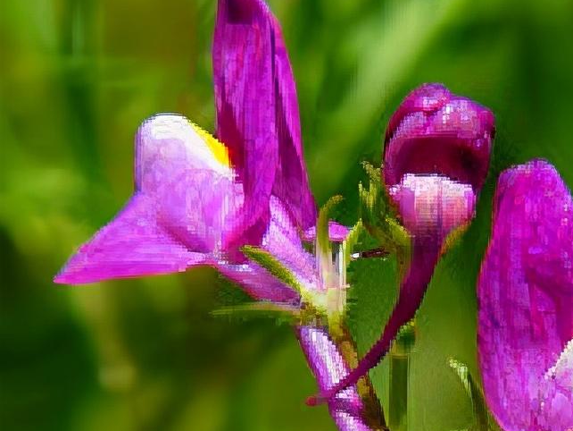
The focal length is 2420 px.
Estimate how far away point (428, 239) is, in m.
0.105
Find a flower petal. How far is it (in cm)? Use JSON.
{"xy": [530, 290], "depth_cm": 10.7}
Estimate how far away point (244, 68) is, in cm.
11.1
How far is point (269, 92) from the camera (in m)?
0.110
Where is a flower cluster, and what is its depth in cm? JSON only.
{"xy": [433, 194], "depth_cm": 10.5}
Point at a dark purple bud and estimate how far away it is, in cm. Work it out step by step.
Position in the image: (428, 191)
Opposite edges: (351, 386), (453, 96)
Apparent span = sqrt((453 - 351)^2 + (386 - 96)^2) = 307 px
Real span: about 1.3 cm
Depth = focal length * real span / apparent span = 2420 * 1.3 / 307 = 10.2 cm
